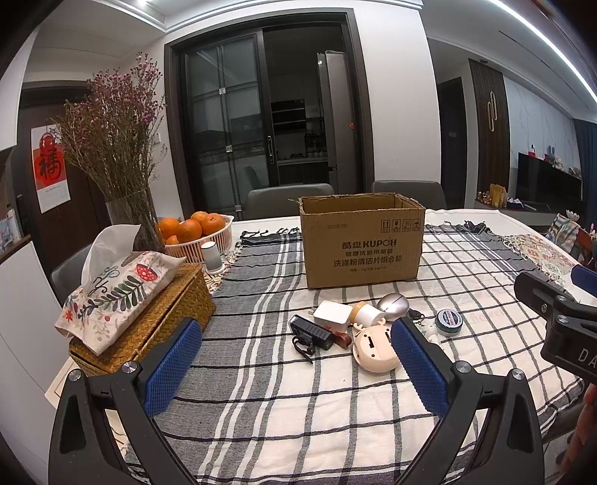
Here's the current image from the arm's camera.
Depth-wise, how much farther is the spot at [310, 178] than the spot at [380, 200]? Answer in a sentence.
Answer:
In this image, the spot at [310, 178] is behind the spot at [380, 200] by roughly 299.2 cm.
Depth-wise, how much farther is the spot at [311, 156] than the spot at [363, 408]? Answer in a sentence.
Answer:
In this image, the spot at [311, 156] is behind the spot at [363, 408] by roughly 333.0 cm.
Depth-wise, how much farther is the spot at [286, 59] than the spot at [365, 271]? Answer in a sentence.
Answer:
In this image, the spot at [286, 59] is behind the spot at [365, 271] by roughly 224.9 cm.
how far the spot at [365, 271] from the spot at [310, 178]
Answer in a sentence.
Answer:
In the real scene, the spot at [365, 271] and the spot at [310, 178] are separated by 330.7 cm, point to point.
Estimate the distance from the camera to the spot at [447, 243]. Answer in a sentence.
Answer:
The picture puts the spot at [447, 243] at a depth of 56.0 cm.
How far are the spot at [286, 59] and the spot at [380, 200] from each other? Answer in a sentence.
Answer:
From the spot at [286, 59] to the spot at [380, 200] it is 368.3 cm.
